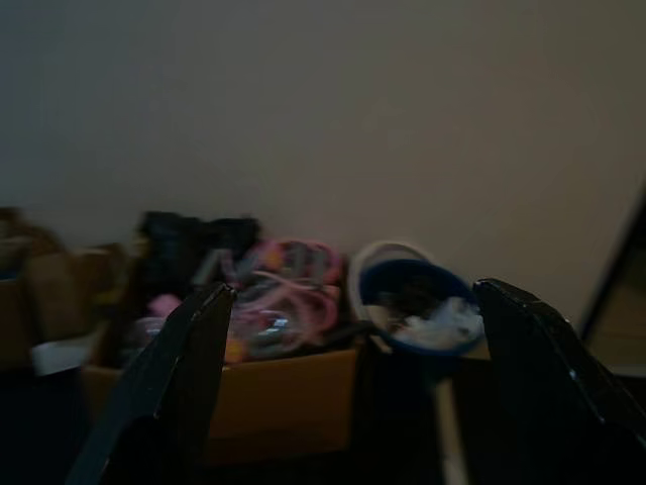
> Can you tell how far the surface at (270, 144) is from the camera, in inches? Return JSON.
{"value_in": 35.4}
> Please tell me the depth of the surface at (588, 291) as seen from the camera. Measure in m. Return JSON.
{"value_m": 1.046}
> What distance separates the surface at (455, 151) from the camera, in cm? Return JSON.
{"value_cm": 88.0}
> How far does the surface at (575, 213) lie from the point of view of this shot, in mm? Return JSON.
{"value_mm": 935}
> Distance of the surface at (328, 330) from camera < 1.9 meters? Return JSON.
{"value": true}
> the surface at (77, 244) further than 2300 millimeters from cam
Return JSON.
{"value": false}
